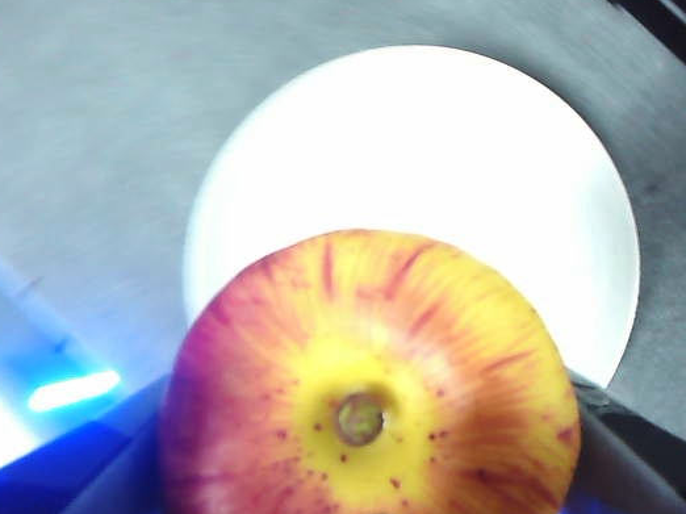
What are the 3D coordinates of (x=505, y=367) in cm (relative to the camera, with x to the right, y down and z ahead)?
(2.4, 1.6, 8.7)

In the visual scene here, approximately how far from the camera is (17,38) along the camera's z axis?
0.320 m

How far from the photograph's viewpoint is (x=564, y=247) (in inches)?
10.81

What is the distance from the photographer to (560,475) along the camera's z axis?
3.47 inches

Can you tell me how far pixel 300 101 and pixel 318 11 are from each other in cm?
5.6

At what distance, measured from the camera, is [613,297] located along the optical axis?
26.1 cm

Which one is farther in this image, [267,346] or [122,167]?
[122,167]

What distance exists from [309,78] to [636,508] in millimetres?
224

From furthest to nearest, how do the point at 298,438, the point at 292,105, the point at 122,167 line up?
the point at 122,167 > the point at 292,105 > the point at 298,438

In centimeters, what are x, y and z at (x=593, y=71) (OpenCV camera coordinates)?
(12.1, -8.9, 28.1)

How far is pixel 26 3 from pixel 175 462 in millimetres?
316

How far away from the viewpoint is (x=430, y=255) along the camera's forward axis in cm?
9.3

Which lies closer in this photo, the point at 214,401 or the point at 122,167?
the point at 214,401

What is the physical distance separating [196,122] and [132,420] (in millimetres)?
231

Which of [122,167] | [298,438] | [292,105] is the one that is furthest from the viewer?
[122,167]

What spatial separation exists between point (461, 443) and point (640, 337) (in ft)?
0.763

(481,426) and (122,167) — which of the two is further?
(122,167)

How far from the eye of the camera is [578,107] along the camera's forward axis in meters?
0.282

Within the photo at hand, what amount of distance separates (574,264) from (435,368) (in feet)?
0.689

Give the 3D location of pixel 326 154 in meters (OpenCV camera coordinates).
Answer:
(-0.008, -0.050, 0.289)

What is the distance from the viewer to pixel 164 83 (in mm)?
309

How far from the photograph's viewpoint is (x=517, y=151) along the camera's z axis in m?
0.274

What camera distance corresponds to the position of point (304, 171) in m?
0.291
